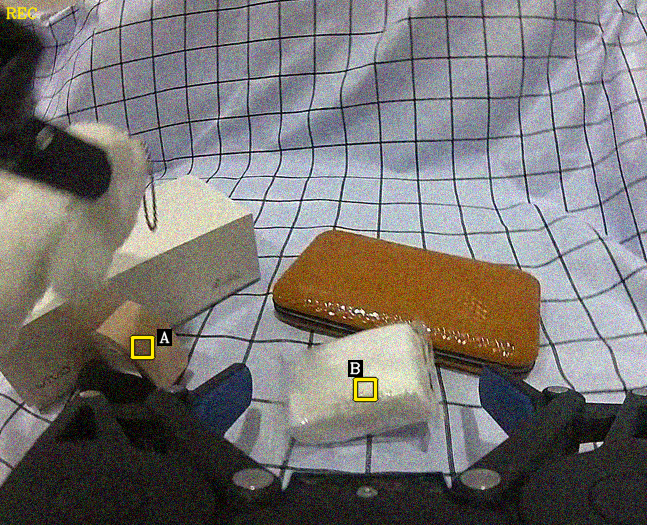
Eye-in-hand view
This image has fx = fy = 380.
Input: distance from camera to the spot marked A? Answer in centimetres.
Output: 17 centimeters
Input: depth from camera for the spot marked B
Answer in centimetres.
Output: 12 centimeters
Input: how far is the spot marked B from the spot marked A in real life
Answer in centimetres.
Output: 11 centimeters
